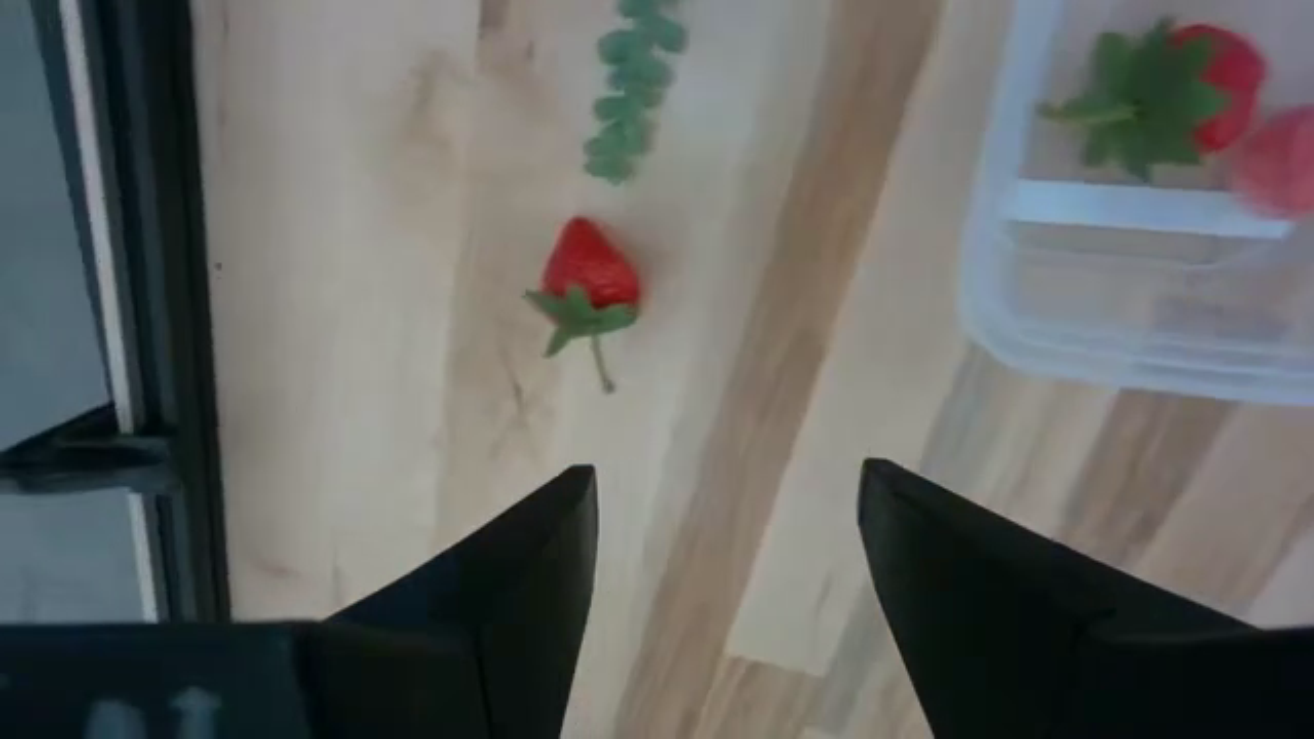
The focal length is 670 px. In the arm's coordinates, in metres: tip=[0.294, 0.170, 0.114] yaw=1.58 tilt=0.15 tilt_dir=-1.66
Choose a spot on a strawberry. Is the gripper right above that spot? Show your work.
Strawberry: pixel (1179, 74)
Where the gripper would land: (750, 315)
Error right in the image ≈ 0.103 m
Error up in the image ≈ 0.071 m
Image right, in the arm's axes = (cos(yaw), sin(yaw)) = (cos(1.58), sin(1.58)) = (-0.009, 1.000)
Image up, in the arm's axes = (-sin(yaw), cos(yaw)) = (-1.000, -0.009)
Move = error right * image right + error up * image up = 0.103 * (-0.009, 1.000) + 0.071 * (-1.000, -0.009) = (-0.072, 0.102) m
Target = tip + move = (0.294, 0.170) + (-0.072, 0.102) = (0.222, 0.272) m
Length of the move = sqrt((-0.072)^2 + 0.102^2) = 0.125 m
Lined up (within 0.02 m)? 0.125 >= 0.02, so no
